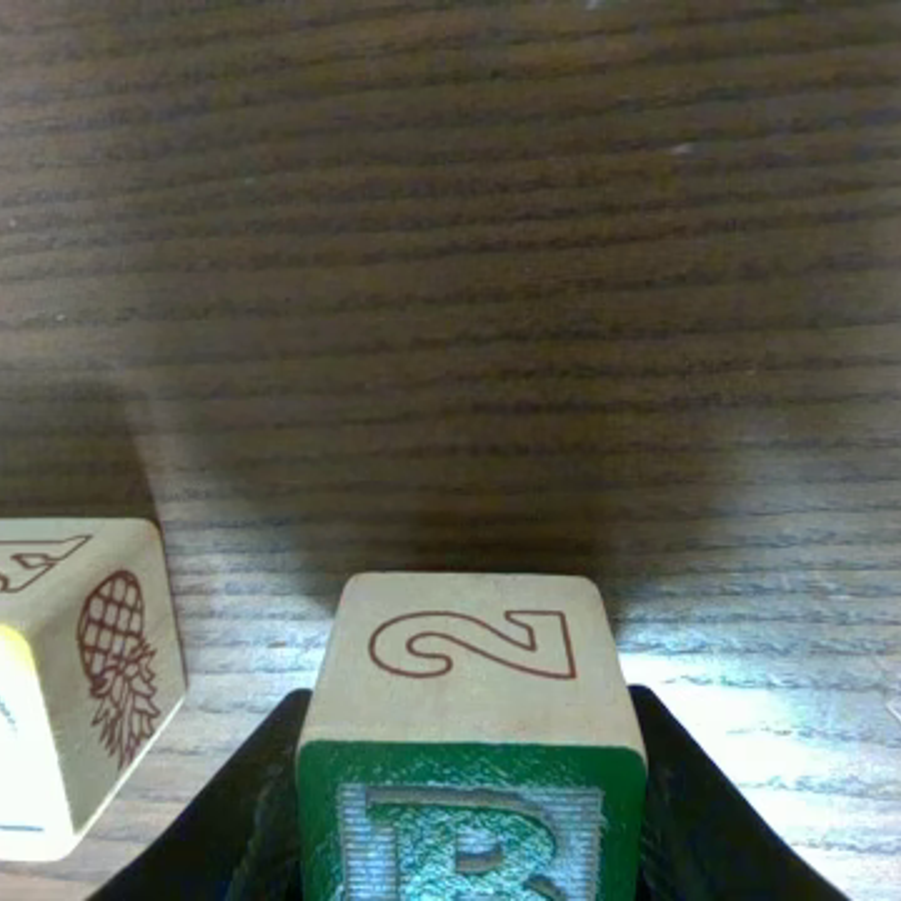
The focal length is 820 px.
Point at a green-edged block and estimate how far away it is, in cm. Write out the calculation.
Pixel: (464, 822)
Edges: (301, 820), (639, 820)
Size in pixels = 639 - 301 = 338 px
Physical size ≈ 3.0 cm
Depth = focal length · physical size / size in pixels = 820 · 3.0 / 338 = 7.3 cm
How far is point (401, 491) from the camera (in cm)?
10.5
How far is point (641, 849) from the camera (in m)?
0.063
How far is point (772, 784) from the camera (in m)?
0.111
